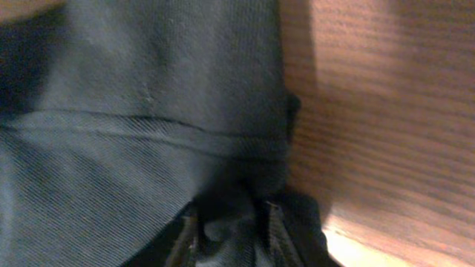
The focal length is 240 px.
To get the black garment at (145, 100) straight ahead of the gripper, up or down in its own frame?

up

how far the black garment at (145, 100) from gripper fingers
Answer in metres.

0.068 metres

